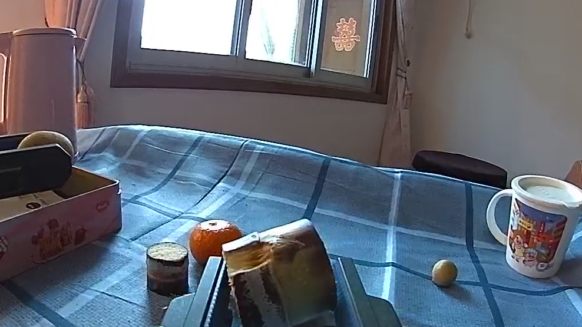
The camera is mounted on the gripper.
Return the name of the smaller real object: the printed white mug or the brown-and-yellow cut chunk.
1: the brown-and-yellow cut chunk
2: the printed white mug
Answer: 1
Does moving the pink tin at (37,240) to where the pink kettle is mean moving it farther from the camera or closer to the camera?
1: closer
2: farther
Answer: 2
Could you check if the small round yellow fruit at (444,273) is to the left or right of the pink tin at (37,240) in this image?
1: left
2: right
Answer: 2
